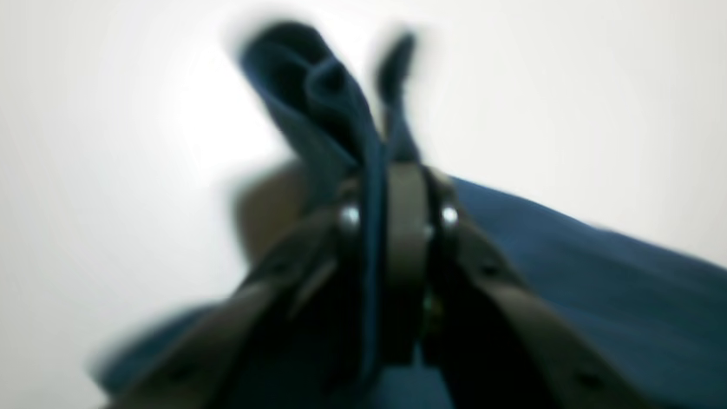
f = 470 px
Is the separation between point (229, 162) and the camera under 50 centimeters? yes
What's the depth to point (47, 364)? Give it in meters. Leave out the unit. 0.168
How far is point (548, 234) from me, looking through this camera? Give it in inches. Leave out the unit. 8.0
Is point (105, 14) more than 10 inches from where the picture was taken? no
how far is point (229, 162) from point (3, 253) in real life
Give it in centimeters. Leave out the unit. 8.7
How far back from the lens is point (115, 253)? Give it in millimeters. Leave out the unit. 183
